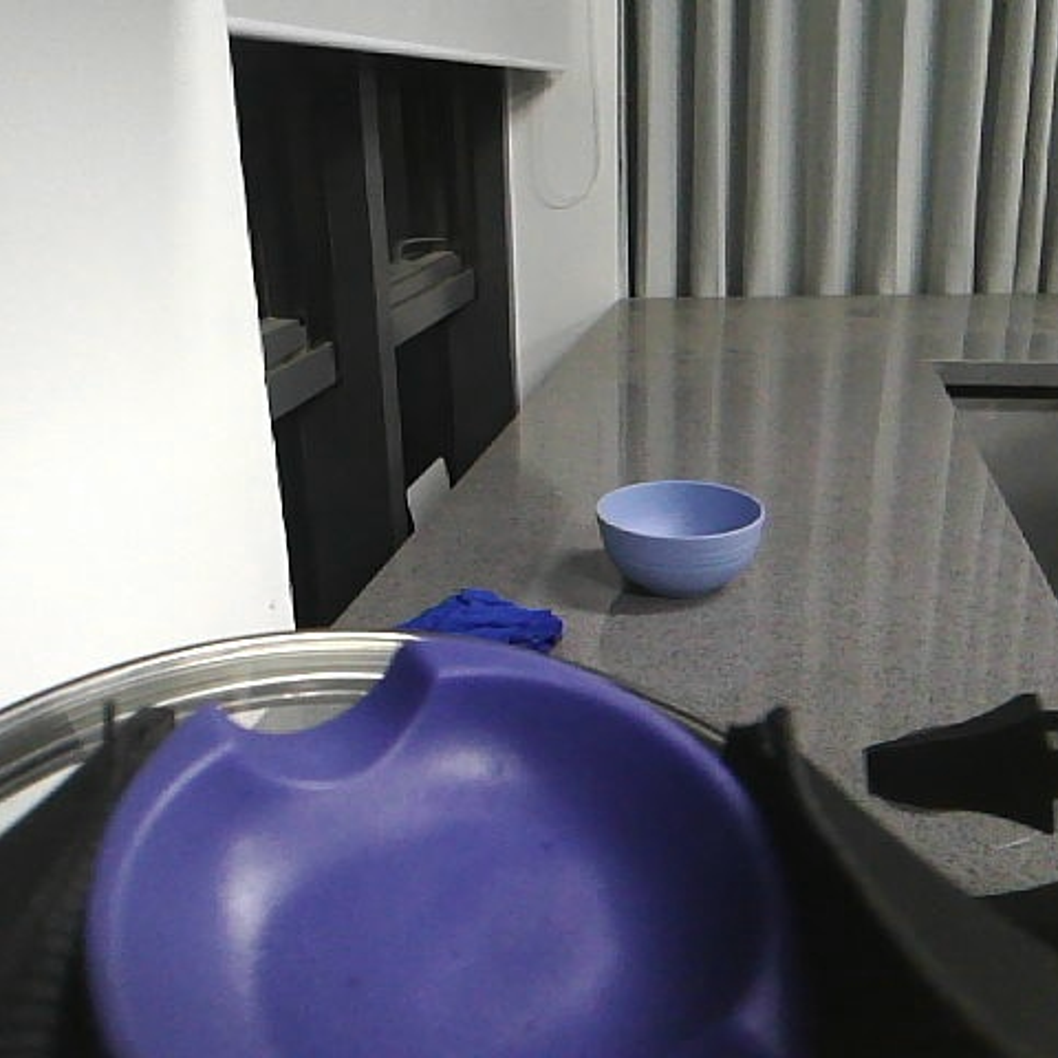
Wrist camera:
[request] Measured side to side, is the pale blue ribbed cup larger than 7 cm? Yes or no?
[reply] yes
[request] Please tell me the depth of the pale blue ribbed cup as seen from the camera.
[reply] Depth: 91.2 cm.
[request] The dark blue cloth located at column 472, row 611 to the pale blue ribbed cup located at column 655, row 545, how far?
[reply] roughly 16.7 cm
